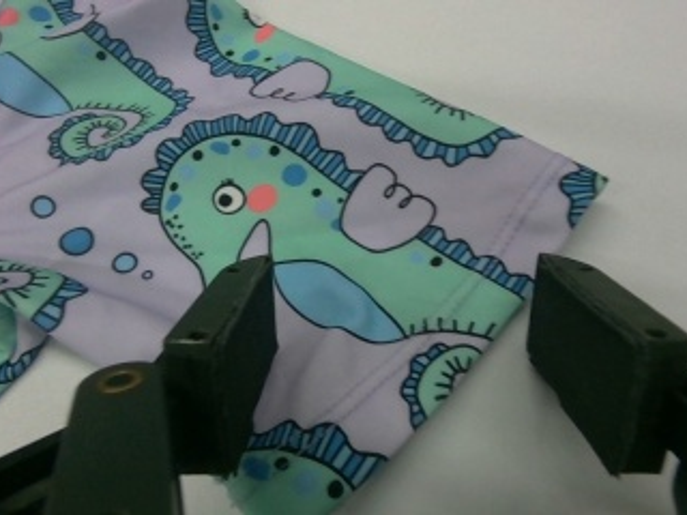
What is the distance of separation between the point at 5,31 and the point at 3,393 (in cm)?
12.3

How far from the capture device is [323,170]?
0.355ft

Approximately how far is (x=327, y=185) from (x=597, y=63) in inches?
3.67

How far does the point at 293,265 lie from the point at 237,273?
0.019 metres

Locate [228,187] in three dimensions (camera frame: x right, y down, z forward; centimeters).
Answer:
(-2.7, -1.6, 11.1)

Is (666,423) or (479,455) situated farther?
(479,455)

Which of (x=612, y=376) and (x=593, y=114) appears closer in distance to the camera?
(x=612, y=376)

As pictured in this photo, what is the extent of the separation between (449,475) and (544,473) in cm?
1.8

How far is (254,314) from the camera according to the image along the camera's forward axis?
0.079 m

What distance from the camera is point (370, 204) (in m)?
0.104

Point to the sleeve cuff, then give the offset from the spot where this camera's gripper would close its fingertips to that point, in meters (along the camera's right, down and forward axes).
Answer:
(230, 162), offset (-0.041, -0.031, 0.001)

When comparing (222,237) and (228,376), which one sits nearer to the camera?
(228,376)

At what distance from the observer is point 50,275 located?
0.105m

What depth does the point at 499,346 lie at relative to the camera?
0.321ft

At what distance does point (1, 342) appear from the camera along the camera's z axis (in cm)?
10.2

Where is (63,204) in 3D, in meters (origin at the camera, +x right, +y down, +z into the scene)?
(-0.067, -0.013, 0.113)

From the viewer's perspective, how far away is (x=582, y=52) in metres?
0.137

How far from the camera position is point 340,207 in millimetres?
106
